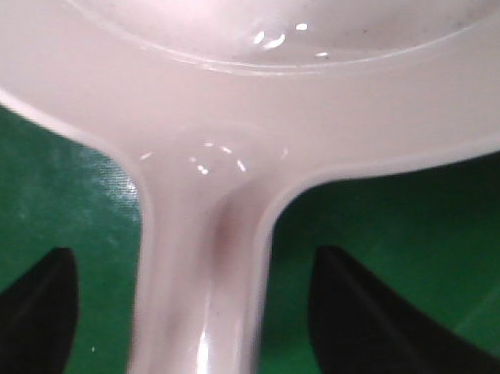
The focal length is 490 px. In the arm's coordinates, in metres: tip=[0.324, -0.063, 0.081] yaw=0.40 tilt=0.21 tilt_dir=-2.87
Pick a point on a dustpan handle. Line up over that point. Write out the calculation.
Dustpan handle: pixel (196, 339)
Going straight down, the gripper lands at: (198, 281)
Offset right in the image ≈ 0.003 m
Offset up in the image ≈ -0.007 m
Image right, in the arm's axes = (cos(yaw), sin(yaw)) = (cos(0.40), sin(0.40)) = (0.921, 0.389)
Image up, in the arm's axes = (-sin(yaw), cos(yaw)) = (-0.389, 0.921)
Move = offset right × image right + offset up × image up = 0.003 × (0.921, 0.389) + (-0.007) × (-0.389, 0.921) = (0.005, -0.005) m
Target = tip + move = (0.324, -0.063) + (0.005, -0.005) = (0.329, -0.068) m
Distance to move = √(0.005² + (-0.005)²) = 0.007 m
Lined up to begin with (within 0.02 m)? 0.007 < 0.02, so yes
